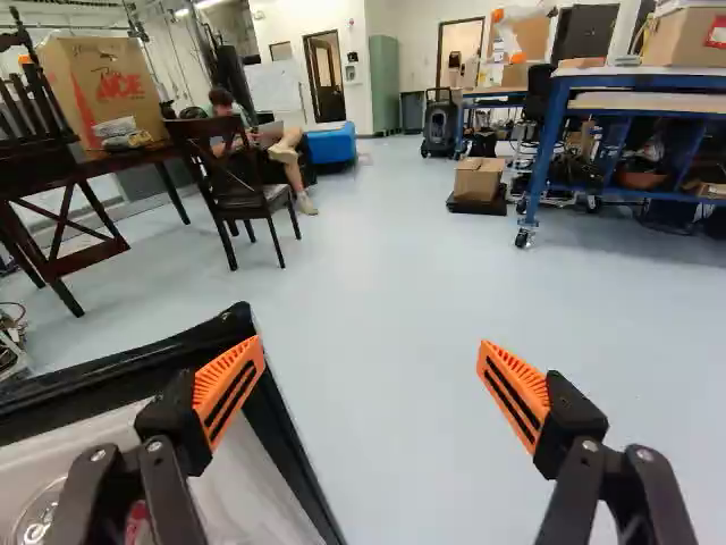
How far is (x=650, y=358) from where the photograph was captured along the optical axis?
1.117 meters

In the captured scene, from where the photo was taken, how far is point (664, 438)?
2.795ft

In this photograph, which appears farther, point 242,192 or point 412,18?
point 412,18

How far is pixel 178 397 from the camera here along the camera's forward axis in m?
0.113

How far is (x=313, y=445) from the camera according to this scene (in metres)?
0.881

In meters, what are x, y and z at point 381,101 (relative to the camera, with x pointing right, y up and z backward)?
(0.134, 4.065, -5.932)

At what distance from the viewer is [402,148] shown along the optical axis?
559.7cm

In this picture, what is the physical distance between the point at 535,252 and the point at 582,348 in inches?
34.73

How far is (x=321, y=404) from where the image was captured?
99.9cm

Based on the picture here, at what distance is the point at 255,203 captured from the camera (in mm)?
1648

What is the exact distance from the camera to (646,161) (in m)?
1.831

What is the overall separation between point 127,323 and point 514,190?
3.311 meters

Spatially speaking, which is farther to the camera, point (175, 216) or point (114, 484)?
point (175, 216)

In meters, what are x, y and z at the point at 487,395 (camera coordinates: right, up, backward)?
(0.413, -0.408, -0.999)

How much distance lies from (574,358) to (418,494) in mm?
862

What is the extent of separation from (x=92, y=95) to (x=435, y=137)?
4259 mm

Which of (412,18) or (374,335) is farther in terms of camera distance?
(412,18)
